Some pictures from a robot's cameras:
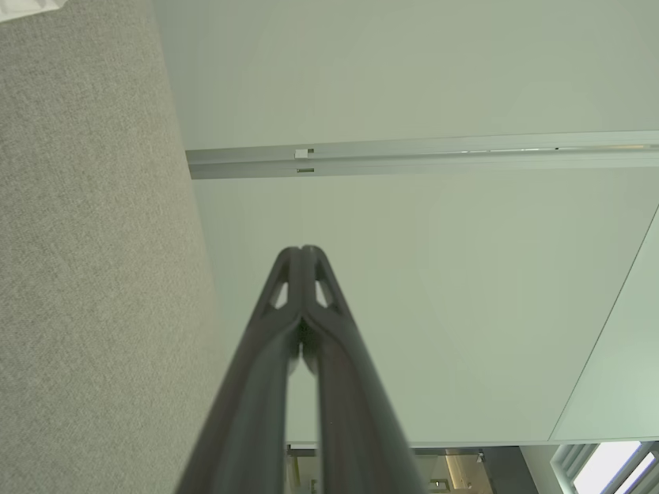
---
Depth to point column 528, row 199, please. 812 mm.
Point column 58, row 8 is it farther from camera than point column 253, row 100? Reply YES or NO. NO.
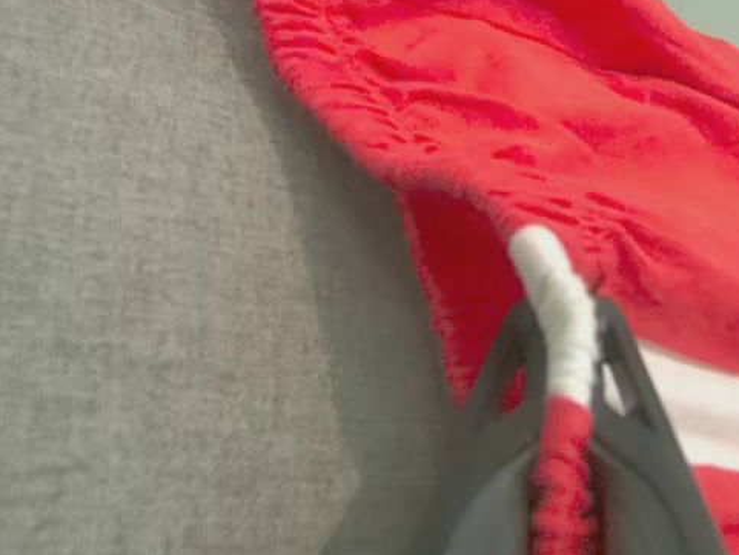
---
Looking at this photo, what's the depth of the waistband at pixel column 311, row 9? 157 mm.
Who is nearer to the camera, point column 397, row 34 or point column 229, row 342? Point column 229, row 342.
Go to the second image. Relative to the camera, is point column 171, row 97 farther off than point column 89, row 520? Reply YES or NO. YES.
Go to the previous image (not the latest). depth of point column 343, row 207 820 mm.
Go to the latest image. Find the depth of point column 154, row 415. 104 mm.
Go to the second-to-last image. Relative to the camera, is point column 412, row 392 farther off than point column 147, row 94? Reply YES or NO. YES.
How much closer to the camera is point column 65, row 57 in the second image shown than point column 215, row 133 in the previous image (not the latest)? 585 mm.
